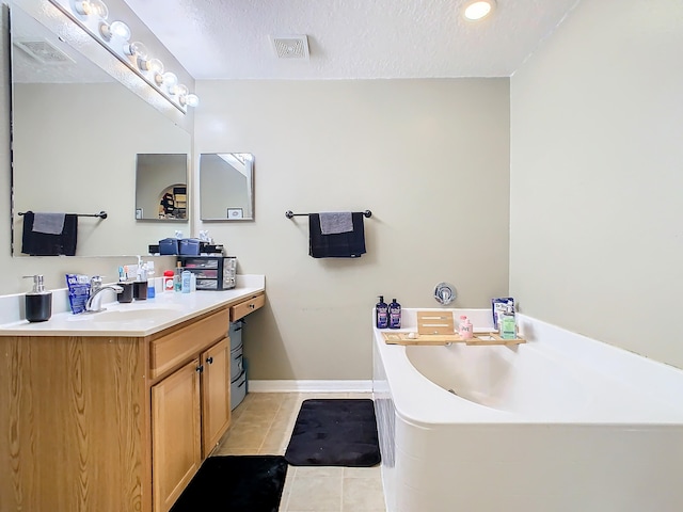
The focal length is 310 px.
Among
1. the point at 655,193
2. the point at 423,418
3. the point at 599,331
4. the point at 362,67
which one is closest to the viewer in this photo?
the point at 423,418

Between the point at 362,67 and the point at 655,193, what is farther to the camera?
the point at 362,67

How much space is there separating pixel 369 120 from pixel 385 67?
351mm

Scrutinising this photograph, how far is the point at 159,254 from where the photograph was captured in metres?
2.03

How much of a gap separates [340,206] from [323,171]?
30 centimetres

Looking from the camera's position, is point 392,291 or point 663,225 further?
point 392,291

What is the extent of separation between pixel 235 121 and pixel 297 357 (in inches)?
73.5

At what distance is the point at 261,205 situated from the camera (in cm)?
238

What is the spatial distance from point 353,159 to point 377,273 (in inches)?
34.6

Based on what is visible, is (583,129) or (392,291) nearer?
(583,129)

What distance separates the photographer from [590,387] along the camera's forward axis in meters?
1.32

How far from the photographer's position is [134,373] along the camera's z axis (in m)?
1.06

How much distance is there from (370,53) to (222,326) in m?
1.92

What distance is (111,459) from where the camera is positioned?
3.47 feet

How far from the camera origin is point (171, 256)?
7.23ft

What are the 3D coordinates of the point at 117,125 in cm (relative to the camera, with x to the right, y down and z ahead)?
(-120, -70, 168)

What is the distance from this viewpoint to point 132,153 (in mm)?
1783

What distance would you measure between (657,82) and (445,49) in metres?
1.20

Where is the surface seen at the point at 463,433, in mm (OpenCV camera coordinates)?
(365, 531, 940)

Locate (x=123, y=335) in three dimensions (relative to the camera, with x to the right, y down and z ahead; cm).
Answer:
(-73, 27, 105)

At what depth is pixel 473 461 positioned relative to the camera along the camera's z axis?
3.07 ft

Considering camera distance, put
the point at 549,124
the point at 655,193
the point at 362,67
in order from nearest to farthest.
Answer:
the point at 655,193 → the point at 549,124 → the point at 362,67

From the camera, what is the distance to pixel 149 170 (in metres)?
1.94
